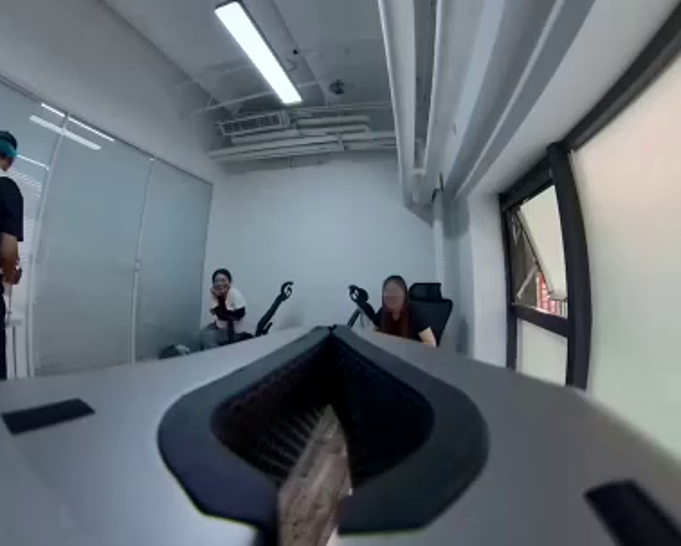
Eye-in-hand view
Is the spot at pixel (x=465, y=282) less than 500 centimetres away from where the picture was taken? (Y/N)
Y
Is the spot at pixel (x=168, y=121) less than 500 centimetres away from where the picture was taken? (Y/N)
Y
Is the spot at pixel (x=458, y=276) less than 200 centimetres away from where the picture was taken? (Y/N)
N
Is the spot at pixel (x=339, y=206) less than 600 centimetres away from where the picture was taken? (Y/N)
Y
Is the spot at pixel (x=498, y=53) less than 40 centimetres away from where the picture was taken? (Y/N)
N
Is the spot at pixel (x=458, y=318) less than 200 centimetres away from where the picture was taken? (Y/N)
N
